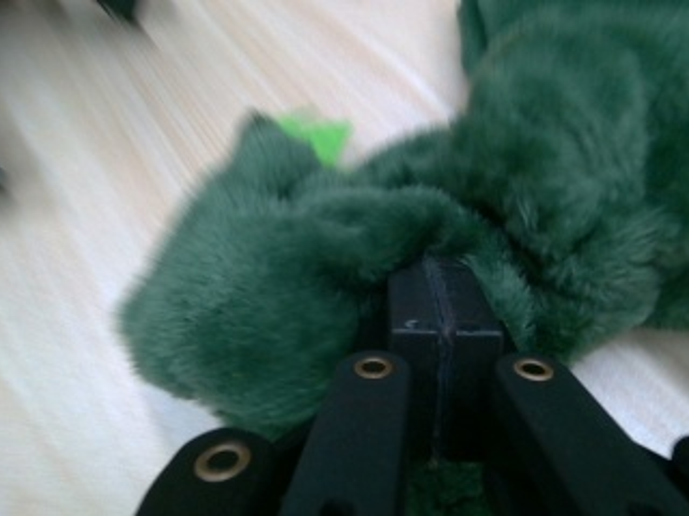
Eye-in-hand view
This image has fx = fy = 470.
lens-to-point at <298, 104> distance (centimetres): 16
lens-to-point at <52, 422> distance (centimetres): 13
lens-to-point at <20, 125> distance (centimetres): 18
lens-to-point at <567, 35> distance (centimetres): 10
